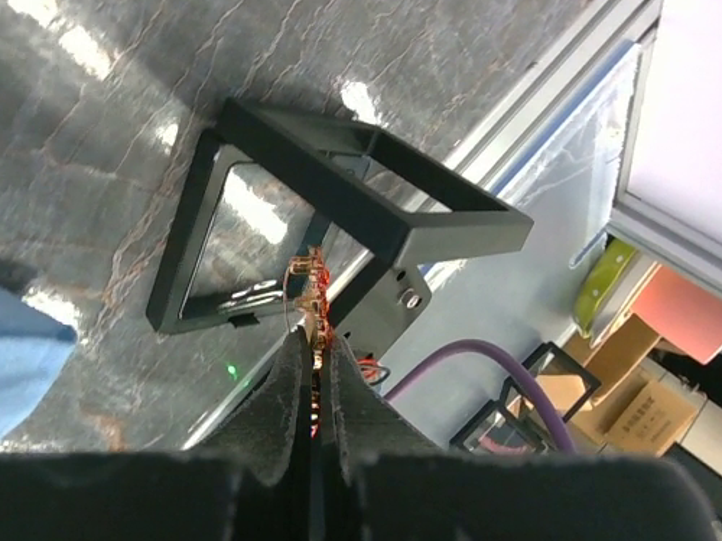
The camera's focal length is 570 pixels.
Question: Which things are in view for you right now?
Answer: I can see a dark frame, a shiny copper-coloured item, a purple cable, something blue at the left edge, cardboard boxes and my gripper fingers.

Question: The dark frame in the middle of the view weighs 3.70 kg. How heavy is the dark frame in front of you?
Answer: The dark frame weighs 3.70 kg.

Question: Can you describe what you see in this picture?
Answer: Your black gripper fingers are over a grey, marble-patterned surface by a dark angular frame, with a shiny copper-coloured item at the fingertips and cardboard boxes off to the right.

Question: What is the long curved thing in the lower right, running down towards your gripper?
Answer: a purple cable

Question: How far is point column 614, row 22 away from the point @ column 315, row 299?
Answer: 25.9 cm.

